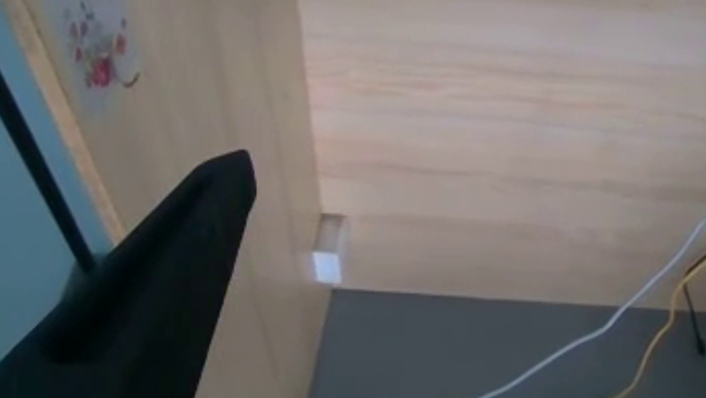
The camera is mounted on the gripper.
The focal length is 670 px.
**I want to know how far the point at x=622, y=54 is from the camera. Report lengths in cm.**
83.4 centimetres

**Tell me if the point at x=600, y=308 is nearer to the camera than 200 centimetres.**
yes

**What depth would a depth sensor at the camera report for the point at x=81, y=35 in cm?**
41.7 centimetres

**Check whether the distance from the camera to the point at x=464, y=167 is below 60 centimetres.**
no

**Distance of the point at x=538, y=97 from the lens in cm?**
90.5 centimetres

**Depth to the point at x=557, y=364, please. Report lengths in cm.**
113.3 centimetres

